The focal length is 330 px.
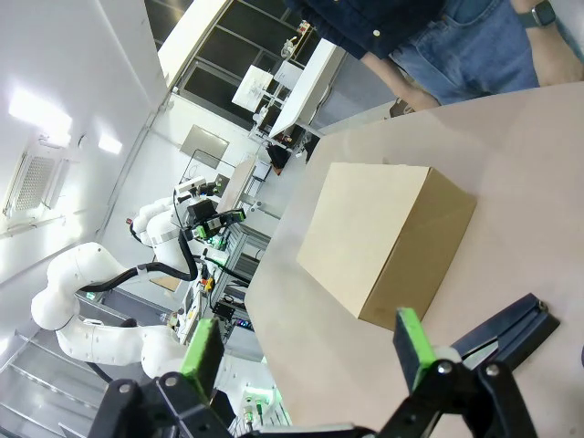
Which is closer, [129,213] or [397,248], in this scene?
[397,248]

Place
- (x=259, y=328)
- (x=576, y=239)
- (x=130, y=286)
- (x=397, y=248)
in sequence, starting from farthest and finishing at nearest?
(x=130, y=286) > (x=259, y=328) > (x=397, y=248) > (x=576, y=239)

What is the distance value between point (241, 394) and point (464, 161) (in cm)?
78.8

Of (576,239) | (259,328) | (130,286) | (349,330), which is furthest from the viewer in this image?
(130,286)

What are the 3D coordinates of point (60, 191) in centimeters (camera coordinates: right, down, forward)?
(-236.6, -35.4, 277.4)

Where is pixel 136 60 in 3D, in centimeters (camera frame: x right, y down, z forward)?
(-186.5, -197.9, 329.5)

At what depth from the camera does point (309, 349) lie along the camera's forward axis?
0.565 metres

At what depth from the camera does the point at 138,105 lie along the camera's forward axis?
4.274m

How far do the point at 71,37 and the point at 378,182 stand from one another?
2649 mm

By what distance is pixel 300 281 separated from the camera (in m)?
0.729

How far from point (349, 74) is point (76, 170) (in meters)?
3.619

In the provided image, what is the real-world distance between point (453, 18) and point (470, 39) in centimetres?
4.7

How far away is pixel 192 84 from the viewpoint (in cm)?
556.7

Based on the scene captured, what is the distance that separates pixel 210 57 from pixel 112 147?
8.963 feet

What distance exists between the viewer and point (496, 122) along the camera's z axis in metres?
0.366

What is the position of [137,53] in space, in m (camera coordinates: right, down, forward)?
(-1.808, -2.016, 3.185)

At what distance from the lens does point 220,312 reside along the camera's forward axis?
2.250 meters

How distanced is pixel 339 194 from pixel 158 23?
19.899 ft

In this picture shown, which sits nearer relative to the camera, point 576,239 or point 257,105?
point 576,239

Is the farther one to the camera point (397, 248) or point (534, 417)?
point (397, 248)

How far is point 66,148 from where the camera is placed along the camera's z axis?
8.626 ft

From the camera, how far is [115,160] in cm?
447.5

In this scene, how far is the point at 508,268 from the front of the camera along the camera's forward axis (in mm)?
280
